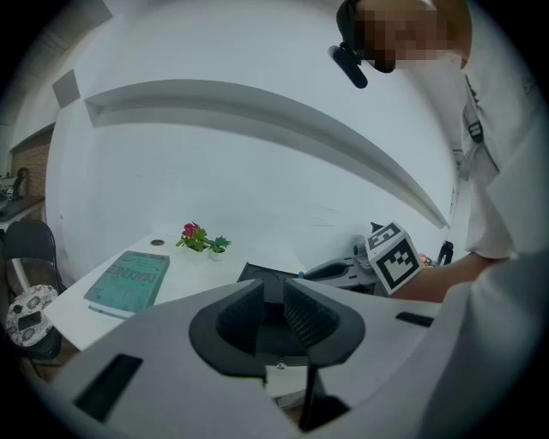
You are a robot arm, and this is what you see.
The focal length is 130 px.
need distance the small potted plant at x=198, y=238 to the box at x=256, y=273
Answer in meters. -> 0.242 m.
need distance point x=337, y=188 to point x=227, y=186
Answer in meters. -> 0.604 m.
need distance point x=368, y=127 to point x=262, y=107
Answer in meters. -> 0.549 m.
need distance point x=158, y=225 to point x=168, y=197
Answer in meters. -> 0.166 m.
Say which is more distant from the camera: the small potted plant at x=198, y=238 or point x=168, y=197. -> Point x=168, y=197.
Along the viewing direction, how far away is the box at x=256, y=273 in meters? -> 0.377 m.
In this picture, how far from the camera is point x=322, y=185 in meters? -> 0.681 m.
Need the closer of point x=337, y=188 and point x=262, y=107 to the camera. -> Point x=262, y=107.
